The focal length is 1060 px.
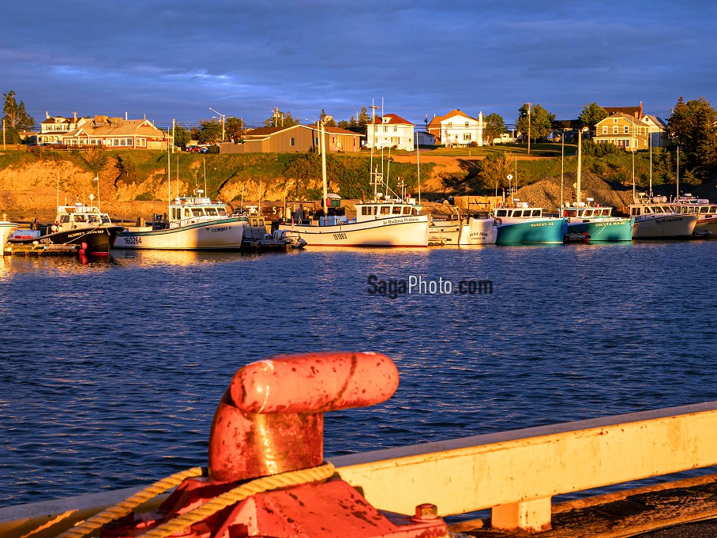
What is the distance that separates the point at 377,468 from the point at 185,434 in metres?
10.3

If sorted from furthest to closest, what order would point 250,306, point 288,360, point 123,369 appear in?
1. point 250,306
2. point 123,369
3. point 288,360

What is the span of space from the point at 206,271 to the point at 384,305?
20743 millimetres

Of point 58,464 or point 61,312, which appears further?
point 61,312

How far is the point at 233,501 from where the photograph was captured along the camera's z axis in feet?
12.3

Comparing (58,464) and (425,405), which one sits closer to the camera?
(58,464)

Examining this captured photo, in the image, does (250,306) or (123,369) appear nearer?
(123,369)

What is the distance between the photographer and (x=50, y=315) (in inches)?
1422

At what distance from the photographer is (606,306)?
3806cm

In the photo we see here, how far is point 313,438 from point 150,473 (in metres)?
9.77

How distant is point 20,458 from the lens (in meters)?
14.6

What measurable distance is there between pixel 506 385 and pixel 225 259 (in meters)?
50.5

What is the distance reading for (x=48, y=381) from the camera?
21822 millimetres

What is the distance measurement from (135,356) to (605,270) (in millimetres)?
38060

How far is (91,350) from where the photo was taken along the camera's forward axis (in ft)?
88.6

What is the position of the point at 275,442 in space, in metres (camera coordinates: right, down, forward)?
(-0.31, 0.65, 3.97)

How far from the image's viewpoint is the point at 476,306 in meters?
38.6

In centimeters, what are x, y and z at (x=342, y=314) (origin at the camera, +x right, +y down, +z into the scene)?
(-55, 155, 3654)

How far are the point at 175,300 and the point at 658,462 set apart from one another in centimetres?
3576

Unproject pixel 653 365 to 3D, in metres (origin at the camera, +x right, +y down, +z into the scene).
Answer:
(6.55, 2.14, 23.17)

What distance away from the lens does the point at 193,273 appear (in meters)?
56.9

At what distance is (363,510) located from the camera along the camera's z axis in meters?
3.98

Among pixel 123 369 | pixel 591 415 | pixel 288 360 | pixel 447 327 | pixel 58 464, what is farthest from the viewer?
pixel 447 327
